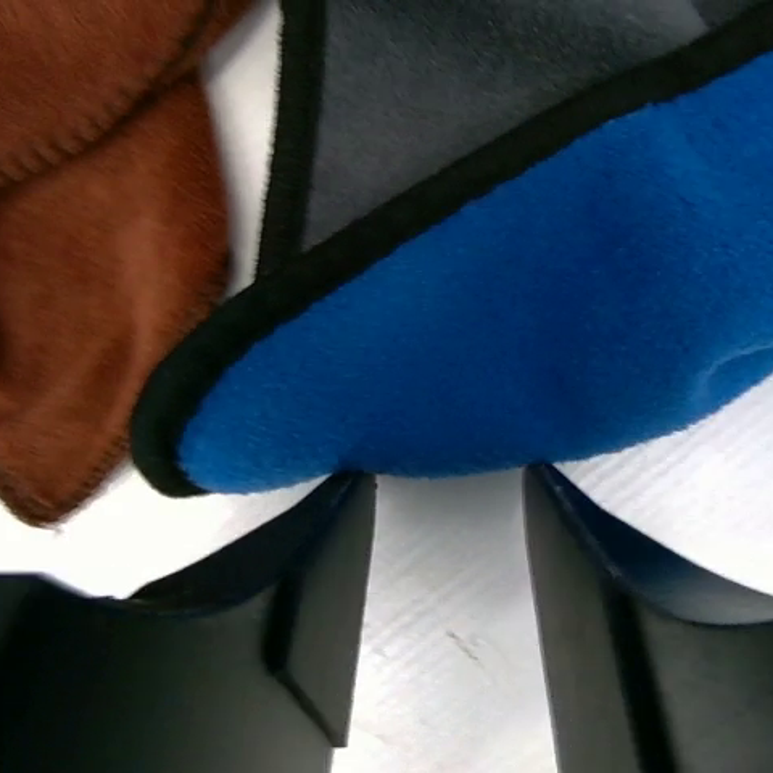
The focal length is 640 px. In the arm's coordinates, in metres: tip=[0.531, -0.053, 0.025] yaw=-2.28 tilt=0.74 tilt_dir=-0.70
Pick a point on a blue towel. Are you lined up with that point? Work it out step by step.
Blue towel: pixel (607, 297)
Where the gripper would land if it went straight down: (448, 472)
Gap right in the picture ≈ 0.031 m
Gap up in the picture ≈ 0.039 m
Picture right, in the arm's axes = (cos(yaw), sin(yaw)) = (cos(-2.28), sin(-2.28)) = (-0.651, -0.759)
Picture up, in the arm's axes = (-sin(yaw), cos(yaw)) = (0.759, -0.651)
Move = gap right × picture right + gap up × picture up = 0.031 × (-0.651, -0.759) + 0.039 × (0.759, -0.651) = (0.009, -0.049) m
New position = tip + move = (0.531, -0.053) + (0.009, -0.049) = (0.540, -0.102) m
Distance to move = √(0.009² + (-0.049)²) = 0.050 m
Lined up (within 0.02 m)? 0.050 ≥ 0.02, so no
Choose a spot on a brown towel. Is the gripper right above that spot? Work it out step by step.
Brown towel: pixel (66, 277)
Where the gripper would land if it went straight down: (448, 472)
Gap right in the picture ≈ -0.087 m
Gap up in the picture ≈ 0.046 m
Picture right, in the arm's axes = (cos(yaw), sin(yaw)) = (cos(-2.28), sin(-2.28)) = (-0.651, -0.759)
Picture up, in the arm's axes = (-sin(yaw), cos(yaw)) = (0.759, -0.651)
Move = gap right × picture right + gap up × picture up = -0.087 × (-0.651, -0.759) + 0.046 × (0.759, -0.651) = (0.092, 0.036) m
New position = tip + move = (0.531, -0.053) + (0.092, 0.036) = (0.623, -0.017) m
Distance to move = √(0.092² + 0.036²) = 0.099 m
Lined up (within 0.02 m)? 0.099 ≥ 0.02, so no
